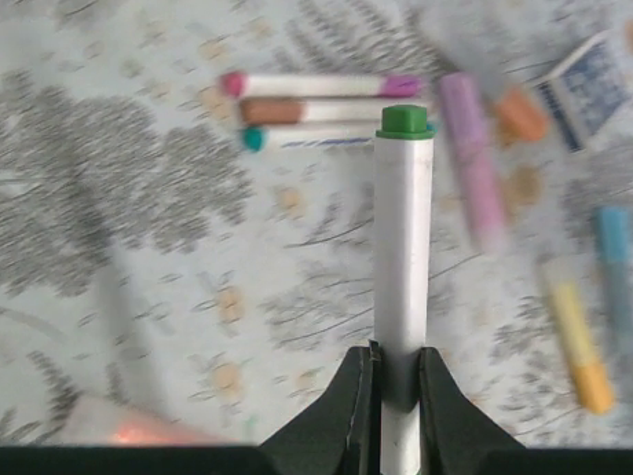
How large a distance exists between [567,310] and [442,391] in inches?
13.12

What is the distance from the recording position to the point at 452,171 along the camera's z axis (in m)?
0.376

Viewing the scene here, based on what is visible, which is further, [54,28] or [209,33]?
[209,33]

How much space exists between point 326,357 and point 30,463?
27.7 centimetres

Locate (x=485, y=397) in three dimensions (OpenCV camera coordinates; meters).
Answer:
(0.107, 0.102, 0.360)

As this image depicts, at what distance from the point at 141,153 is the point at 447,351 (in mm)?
202

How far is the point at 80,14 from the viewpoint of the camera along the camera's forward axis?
0.903 feet

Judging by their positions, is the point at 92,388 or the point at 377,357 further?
the point at 92,388

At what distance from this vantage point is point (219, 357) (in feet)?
0.918

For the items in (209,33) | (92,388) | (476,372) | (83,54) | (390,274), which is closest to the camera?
(390,274)

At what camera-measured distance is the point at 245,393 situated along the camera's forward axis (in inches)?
11.13

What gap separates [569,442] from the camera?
39.5 cm

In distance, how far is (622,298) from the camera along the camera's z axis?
447mm

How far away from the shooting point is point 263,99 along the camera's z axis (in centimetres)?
30.4

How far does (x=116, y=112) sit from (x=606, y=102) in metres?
0.366

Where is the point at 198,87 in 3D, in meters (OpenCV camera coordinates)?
(-0.054, -0.070, 0.297)

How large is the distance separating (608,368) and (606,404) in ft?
0.145

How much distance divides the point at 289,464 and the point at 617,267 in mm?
444

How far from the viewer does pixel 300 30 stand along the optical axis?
0.333 m

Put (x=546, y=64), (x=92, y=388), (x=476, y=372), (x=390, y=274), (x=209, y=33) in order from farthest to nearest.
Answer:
(x=546, y=64), (x=476, y=372), (x=209, y=33), (x=92, y=388), (x=390, y=274)

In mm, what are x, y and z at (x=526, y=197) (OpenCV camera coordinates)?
(151, -29, 411)

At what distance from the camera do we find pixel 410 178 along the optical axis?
13.1cm
